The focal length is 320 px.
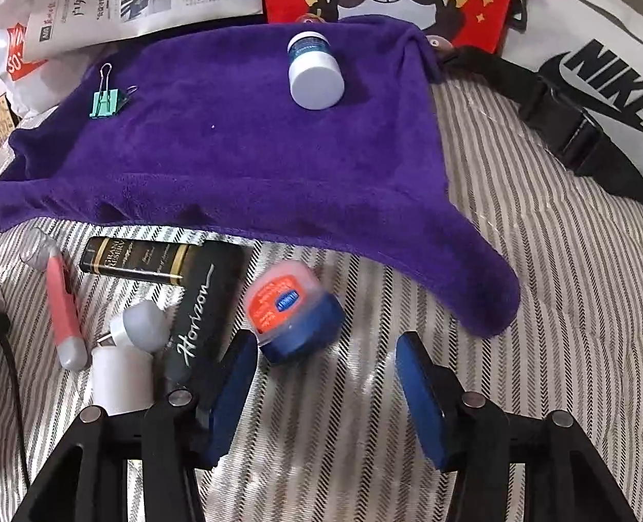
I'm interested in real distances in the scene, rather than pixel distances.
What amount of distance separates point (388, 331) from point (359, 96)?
0.170 m

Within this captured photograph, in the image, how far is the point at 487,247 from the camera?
0.383ft

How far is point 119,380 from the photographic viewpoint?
100 mm

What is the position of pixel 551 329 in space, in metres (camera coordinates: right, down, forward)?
(0.113, 0.034, 0.123)

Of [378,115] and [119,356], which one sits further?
[378,115]

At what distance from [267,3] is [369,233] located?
0.855 ft

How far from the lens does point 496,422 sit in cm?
6.2

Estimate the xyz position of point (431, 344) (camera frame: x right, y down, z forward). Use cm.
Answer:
(4.7, 3.6, 12.6)

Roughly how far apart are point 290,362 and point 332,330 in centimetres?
2.4

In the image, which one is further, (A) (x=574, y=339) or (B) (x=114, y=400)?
(A) (x=574, y=339)

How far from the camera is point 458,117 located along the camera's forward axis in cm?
20.5

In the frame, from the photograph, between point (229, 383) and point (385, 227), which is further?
point (385, 227)

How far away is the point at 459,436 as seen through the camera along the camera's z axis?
0.064 metres

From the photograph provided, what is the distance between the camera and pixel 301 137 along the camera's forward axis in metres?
0.187

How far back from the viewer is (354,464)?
0.342 ft

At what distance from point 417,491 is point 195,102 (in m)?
0.288

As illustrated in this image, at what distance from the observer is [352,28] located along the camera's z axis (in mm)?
217

